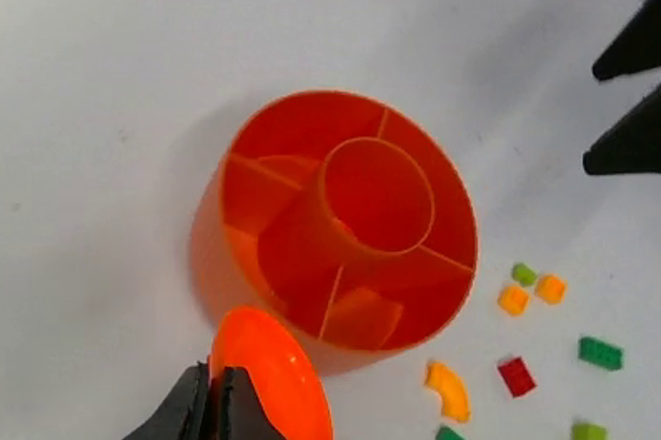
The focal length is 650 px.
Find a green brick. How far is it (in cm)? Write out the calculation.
Location: (595, 350)
Edge pixels: (579, 345), (621, 362)
Apparent span = √((621 - 579)² + (362 - 345)²) = 45 px
Real span ≈ 3.5 cm
Depth = focal length · real span / apparent span = 650 · 3.5 / 45 = 50.6 cm
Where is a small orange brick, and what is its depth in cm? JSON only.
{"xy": [513, 300], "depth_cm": 46.8}
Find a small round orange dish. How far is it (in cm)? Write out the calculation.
Location: (250, 342)
Edge pixels: (220, 327), (331, 424)
Apparent span = √((331 - 220)² + (424 - 327)²) = 147 px
Real span ≈ 3.9 cm
Depth = focal length · real span / apparent span = 650 · 3.9 / 147 = 17.2 cm
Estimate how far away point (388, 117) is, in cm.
37.0
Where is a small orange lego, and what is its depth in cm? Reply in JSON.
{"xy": [550, 287], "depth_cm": 48.1}
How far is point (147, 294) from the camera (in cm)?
39.3
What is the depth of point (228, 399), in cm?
11.9
